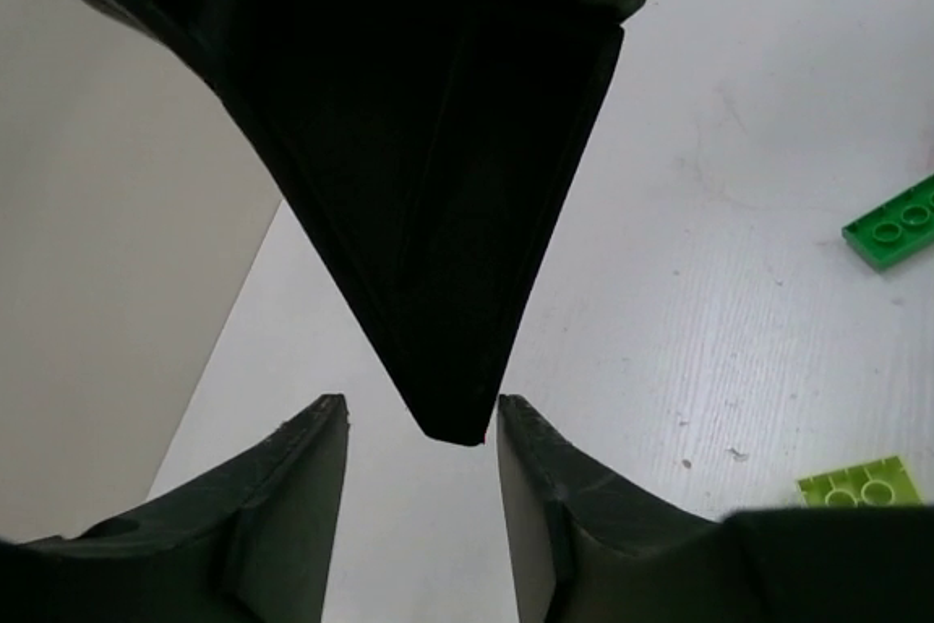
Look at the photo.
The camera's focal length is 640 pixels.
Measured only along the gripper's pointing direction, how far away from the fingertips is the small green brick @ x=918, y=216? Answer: 190 millimeters
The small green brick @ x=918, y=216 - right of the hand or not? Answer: yes
